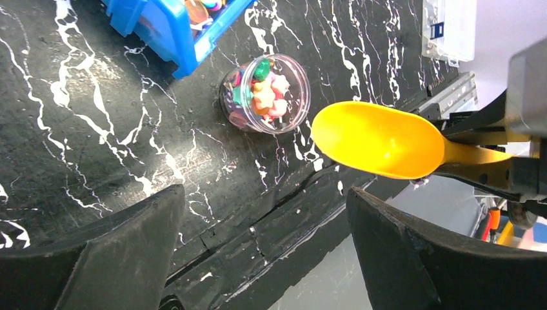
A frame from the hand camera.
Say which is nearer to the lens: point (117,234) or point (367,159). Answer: Point (117,234).
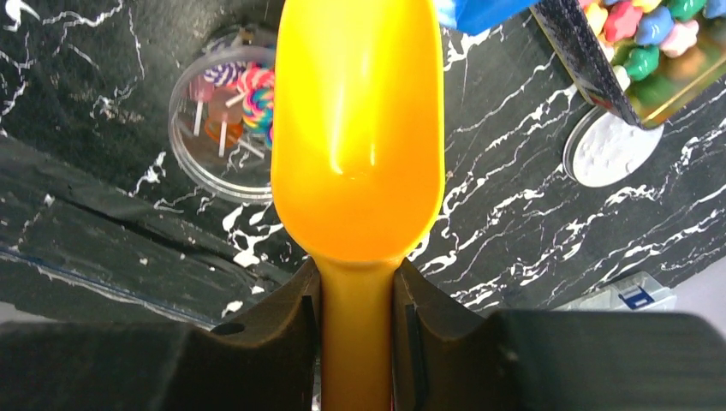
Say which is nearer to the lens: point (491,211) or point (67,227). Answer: Point (67,227).
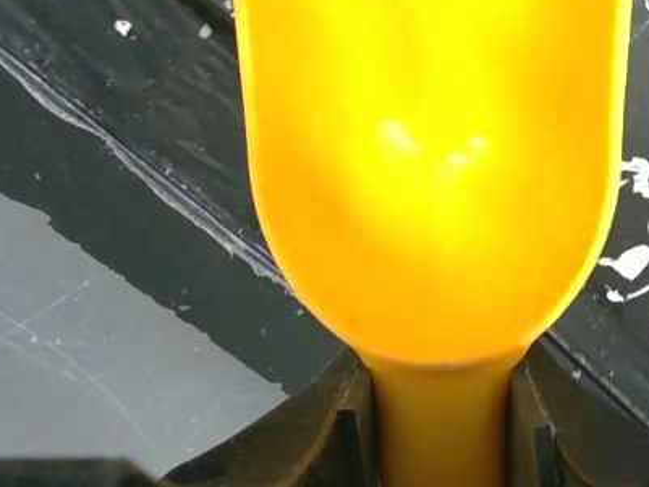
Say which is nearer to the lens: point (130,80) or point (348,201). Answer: Point (348,201).
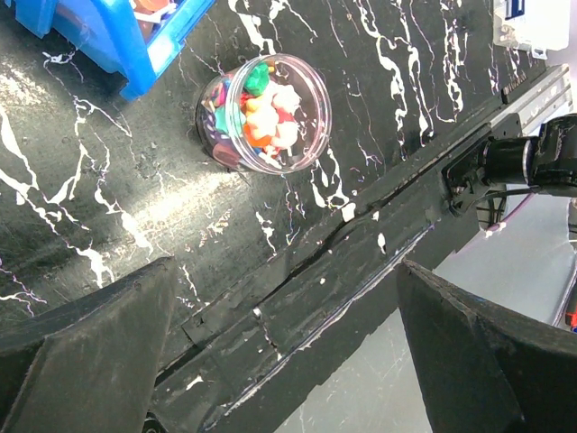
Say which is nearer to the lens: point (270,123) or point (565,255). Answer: Point (270,123).
